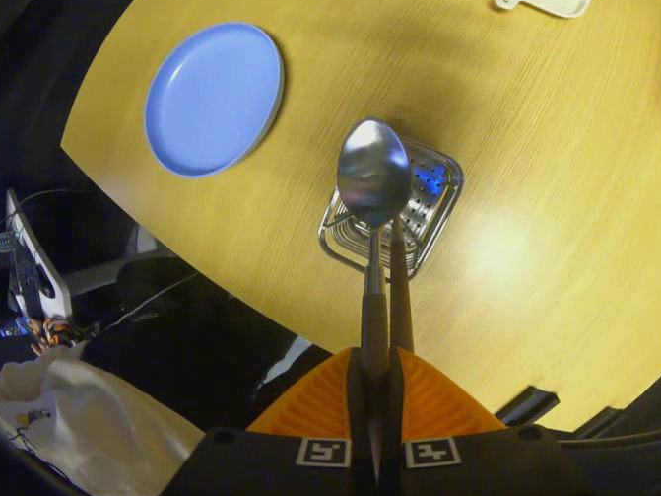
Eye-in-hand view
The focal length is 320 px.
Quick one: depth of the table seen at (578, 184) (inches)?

9.1 inches.

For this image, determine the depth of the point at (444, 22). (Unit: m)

0.229 meters.

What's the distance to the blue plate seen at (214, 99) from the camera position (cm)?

31.8 centimeters.

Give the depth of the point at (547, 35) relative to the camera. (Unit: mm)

199 millimeters.

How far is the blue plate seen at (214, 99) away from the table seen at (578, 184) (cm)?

40.0 centimeters.

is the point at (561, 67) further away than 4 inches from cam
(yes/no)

Yes.

